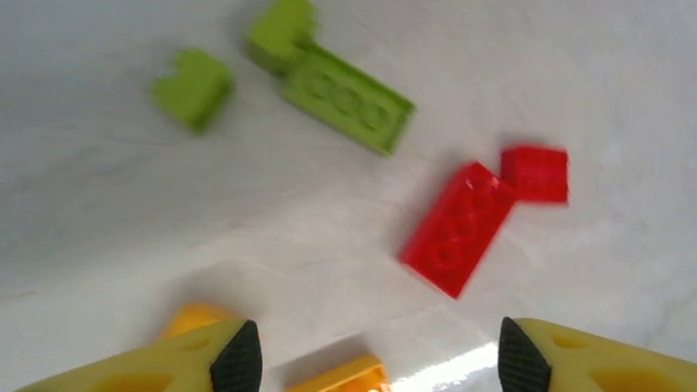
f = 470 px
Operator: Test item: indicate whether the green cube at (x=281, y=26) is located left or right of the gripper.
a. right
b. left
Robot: b. left
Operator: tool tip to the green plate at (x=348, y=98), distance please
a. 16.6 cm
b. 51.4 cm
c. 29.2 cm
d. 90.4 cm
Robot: a. 16.6 cm
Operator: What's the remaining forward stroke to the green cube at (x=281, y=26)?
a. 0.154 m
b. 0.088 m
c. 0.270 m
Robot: a. 0.154 m
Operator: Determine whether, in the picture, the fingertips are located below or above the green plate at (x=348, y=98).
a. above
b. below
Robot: b. below
